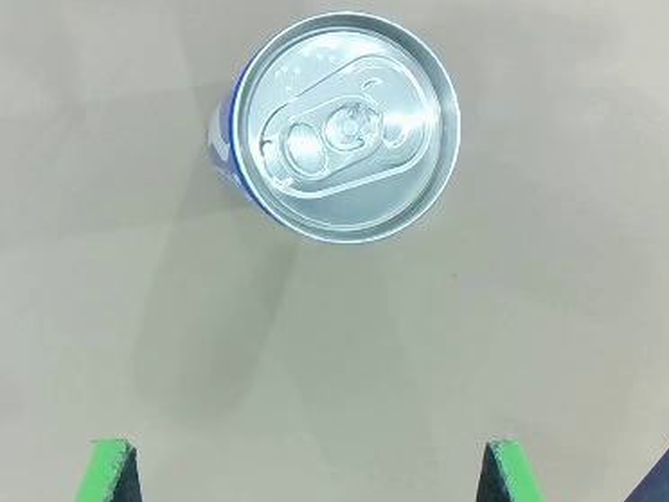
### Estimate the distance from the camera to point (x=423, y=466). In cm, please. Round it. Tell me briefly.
In camera coordinates, point (x=423, y=466) has a depth of 31 cm.

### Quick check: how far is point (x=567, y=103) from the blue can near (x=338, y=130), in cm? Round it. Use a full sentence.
The distance from point (x=567, y=103) to the blue can near (x=338, y=130) is 20 cm.

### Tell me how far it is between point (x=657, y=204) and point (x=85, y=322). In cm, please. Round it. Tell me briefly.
The 3D distance between point (x=657, y=204) and point (x=85, y=322) comes to 29 cm.

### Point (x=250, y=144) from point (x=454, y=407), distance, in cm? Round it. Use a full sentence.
The direct distance between point (x=250, y=144) and point (x=454, y=407) works out to 21 cm.

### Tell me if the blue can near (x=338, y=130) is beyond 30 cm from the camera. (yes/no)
no

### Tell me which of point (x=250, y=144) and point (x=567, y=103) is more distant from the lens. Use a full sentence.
In terms of distance to the camera, between point (x=250, y=144) and point (x=567, y=103) the larger belongs to point (x=567, y=103).

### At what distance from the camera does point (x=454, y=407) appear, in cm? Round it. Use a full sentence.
Judging by eye, point (x=454, y=407) is 31 cm from the camera.

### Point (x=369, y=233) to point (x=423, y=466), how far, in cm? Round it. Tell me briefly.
Between point (x=369, y=233) and point (x=423, y=466), the distance is 20 cm.

